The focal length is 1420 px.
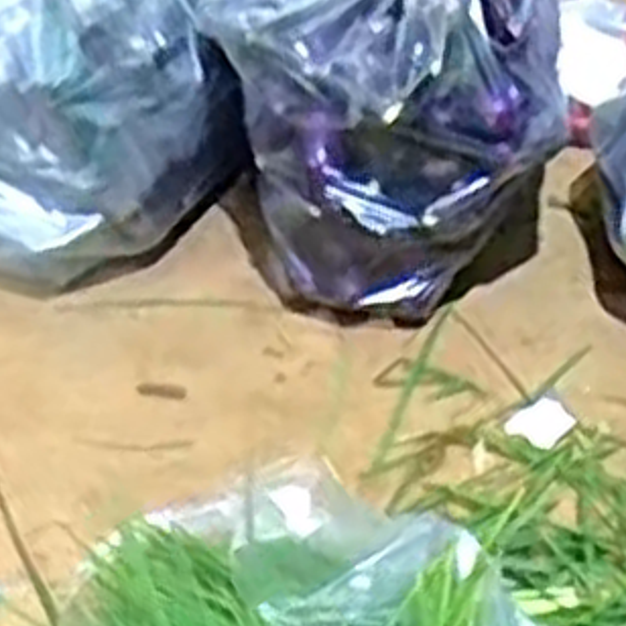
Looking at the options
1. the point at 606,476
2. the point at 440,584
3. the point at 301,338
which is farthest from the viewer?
the point at 301,338

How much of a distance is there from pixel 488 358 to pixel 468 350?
0.021 metres

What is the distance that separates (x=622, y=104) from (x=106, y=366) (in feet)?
1.821

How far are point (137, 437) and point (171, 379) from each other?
0.255 feet

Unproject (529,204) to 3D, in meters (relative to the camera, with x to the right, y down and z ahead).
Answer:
(0.229, -0.114, 1.513)

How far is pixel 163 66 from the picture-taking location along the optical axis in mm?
1326

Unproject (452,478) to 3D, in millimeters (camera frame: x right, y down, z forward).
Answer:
(116, 138, 1175)

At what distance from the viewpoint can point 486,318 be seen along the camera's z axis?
1.357 m

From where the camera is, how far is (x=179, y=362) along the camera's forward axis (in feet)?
4.236

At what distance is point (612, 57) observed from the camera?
157.0cm

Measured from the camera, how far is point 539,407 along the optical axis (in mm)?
1241

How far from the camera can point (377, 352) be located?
1.321 meters

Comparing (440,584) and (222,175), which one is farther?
(222,175)

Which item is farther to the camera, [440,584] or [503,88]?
[503,88]

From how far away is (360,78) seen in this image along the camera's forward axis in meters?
1.237

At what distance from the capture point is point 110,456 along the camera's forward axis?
119.5 cm

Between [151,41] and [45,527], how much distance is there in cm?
46.1

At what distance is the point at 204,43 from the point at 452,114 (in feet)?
0.871

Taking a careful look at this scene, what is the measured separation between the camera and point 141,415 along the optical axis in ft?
4.047

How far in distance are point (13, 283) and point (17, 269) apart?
25mm

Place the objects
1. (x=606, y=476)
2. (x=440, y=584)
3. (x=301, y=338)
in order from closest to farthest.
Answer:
(x=440, y=584)
(x=606, y=476)
(x=301, y=338)

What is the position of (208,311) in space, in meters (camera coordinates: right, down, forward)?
(-0.099, 0.000, 1.362)

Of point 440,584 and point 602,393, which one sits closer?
point 440,584
